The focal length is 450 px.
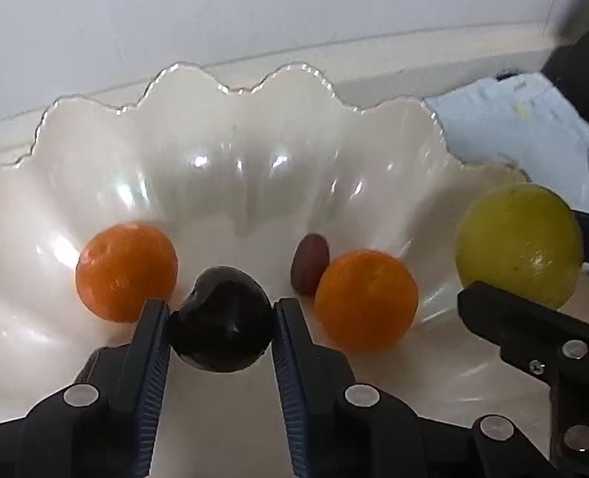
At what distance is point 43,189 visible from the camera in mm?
186

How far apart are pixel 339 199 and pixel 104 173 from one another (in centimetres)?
11.8

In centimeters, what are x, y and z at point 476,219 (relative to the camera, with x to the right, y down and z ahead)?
(6.0, -0.5, 14.1)

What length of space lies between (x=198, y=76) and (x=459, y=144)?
17.9 centimetres

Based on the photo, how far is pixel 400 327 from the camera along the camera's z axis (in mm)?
187

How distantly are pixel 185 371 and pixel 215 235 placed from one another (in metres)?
0.071

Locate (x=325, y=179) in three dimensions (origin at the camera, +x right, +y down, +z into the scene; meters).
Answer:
(0.016, -0.030, 0.229)

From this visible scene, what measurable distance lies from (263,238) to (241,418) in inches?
3.55

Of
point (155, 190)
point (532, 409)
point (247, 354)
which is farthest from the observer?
point (155, 190)

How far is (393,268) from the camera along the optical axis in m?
0.188

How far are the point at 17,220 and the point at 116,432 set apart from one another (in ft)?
0.481

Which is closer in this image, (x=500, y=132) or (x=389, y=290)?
(x=389, y=290)

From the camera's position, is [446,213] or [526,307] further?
[446,213]

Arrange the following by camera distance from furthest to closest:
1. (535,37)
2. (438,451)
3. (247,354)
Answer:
(535,37) > (247,354) > (438,451)

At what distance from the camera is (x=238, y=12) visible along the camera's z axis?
0.215 m

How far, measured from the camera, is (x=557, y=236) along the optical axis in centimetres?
12.8

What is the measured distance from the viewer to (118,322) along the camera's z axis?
0.633ft

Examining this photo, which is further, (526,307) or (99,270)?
(99,270)

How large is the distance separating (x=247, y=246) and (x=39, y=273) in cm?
10.2

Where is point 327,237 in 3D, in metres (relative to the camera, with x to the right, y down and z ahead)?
(0.017, 0.000, 0.229)

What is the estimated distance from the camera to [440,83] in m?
0.312

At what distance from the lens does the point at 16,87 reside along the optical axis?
18.5 centimetres

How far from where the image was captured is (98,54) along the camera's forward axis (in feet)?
0.641
